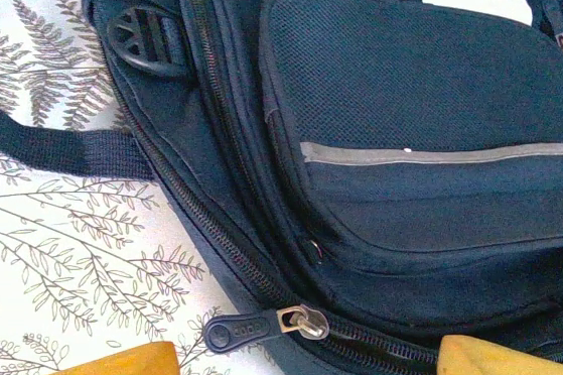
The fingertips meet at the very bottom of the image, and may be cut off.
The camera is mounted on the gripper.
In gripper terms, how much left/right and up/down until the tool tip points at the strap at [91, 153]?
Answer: 0.097 m left / 0.020 m up
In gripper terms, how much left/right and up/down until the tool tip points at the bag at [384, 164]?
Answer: 0.034 m right / 0.016 m up
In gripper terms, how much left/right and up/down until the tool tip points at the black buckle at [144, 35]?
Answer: 0.070 m left / 0.068 m up
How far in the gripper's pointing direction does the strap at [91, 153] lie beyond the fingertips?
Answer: 0.100 m
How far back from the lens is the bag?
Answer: 0.174 m
